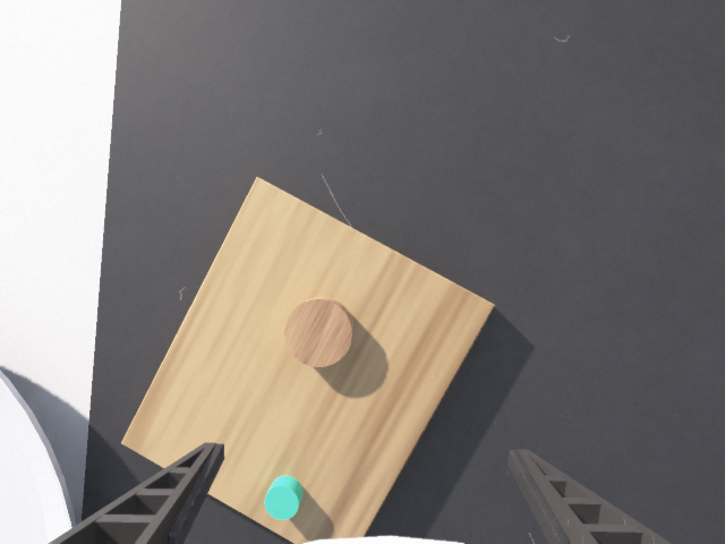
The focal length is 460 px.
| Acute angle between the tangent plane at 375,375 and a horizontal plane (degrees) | 0 |
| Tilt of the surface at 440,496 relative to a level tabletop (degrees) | 0 |
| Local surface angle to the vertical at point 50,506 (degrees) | 68 |
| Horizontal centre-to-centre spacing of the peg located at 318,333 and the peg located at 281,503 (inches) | 2 |
